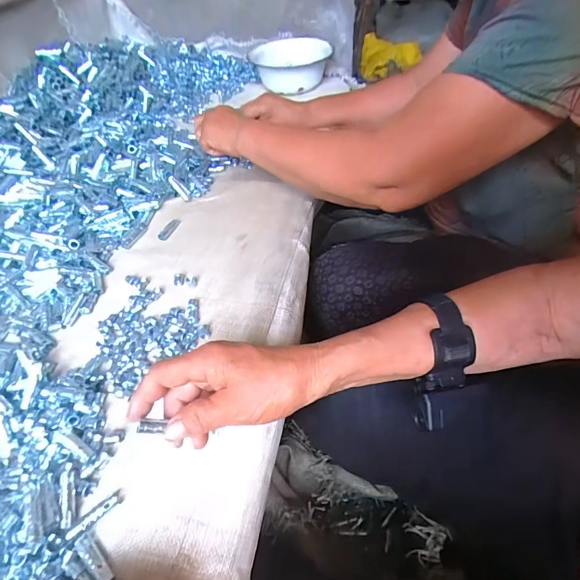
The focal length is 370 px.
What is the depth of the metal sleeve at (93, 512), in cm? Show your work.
Opposite edges: (65, 539), (120, 493)
Real span ~ 5.6 cm
Span in the image = sqrt((120 - 65)**2 + (539 - 493)**2) = 72 px
Distance from the camera = focal length * real span / span in the image = 370 * 5.6 / 72 = 28.8 cm
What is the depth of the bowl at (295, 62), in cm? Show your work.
Opposite edges: (247, 55), (331, 55)
Real span ~ 17.9 cm
Span in the image = 331 - 247 = 84 px
Distance from the camera = focal length * real span / span in the image = 370 * 17.9 / 84 = 78.8 cm
